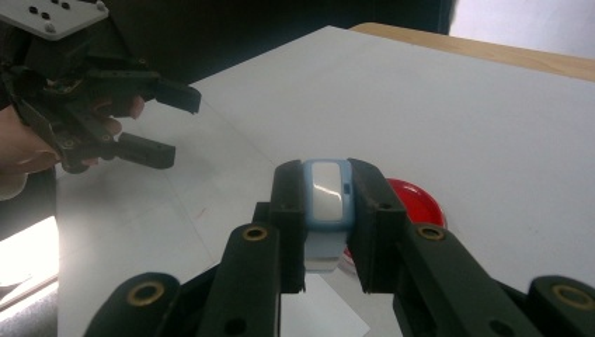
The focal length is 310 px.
Now find how far the red dish at pixel <417, 204> is from the white bench at pixel <423, 106>. Answer in a sentence. They're about 155 mm apart.
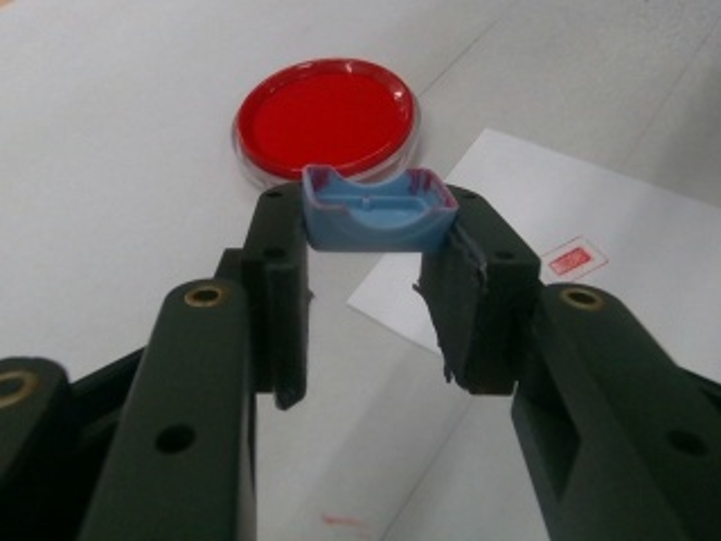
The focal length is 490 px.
Now find how far the red dish at pixel <325, 116> is from point <248, 167>. Answer in a sentence. They're about 41 mm apart.
